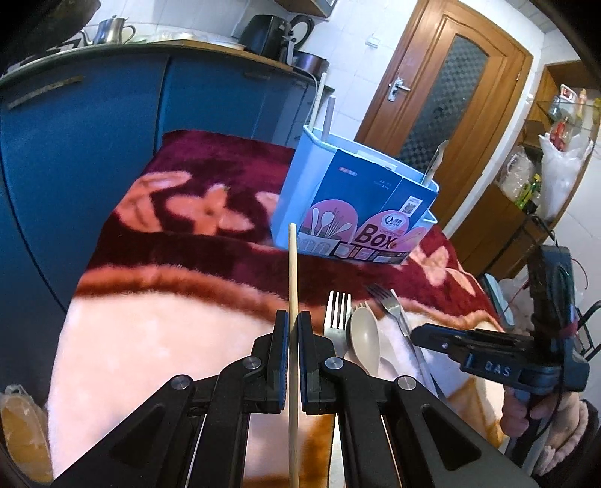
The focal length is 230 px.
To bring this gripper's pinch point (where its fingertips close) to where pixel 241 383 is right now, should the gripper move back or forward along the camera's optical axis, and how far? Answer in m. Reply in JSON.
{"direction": "back", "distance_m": 0.065}

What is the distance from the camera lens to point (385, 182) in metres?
0.183

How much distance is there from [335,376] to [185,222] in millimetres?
220

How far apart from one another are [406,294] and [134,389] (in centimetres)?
27.4

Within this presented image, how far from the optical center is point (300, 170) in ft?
0.640

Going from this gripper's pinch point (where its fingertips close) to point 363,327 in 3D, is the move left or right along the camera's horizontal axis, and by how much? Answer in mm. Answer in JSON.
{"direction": "right", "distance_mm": 57}

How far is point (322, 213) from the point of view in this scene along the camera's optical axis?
0.206 metres

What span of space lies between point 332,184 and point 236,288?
115mm

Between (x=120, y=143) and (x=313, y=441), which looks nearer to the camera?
(x=313, y=441)

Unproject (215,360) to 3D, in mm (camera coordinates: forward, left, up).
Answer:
(135, 52, -68)

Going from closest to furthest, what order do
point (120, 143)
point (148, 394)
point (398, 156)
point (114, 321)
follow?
1. point (148, 394)
2. point (114, 321)
3. point (120, 143)
4. point (398, 156)

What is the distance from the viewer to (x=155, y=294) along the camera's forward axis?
0.494 ft

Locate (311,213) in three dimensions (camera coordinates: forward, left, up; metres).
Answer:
(0.207, -0.015, 0.039)

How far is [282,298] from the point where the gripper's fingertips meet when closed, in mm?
57

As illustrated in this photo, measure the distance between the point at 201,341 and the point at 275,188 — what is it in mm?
237

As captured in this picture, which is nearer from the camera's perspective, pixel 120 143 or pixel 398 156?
pixel 120 143

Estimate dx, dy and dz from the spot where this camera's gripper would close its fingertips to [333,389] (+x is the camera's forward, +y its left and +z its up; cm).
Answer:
(-6.3, -1.3, -0.9)

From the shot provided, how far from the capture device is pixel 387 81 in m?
1.048

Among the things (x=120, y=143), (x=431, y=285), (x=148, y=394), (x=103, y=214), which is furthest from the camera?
(x=103, y=214)

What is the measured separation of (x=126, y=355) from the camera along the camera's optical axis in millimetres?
112

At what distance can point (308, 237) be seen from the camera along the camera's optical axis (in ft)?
0.748

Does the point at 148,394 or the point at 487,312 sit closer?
the point at 148,394

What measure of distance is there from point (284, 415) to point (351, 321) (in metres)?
0.094

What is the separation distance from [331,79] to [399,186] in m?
1.496

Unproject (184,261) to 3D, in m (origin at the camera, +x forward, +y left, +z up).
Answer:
(0.180, 0.093, -0.004)

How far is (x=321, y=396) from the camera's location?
0.210 ft

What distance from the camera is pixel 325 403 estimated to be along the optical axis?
6.2 centimetres
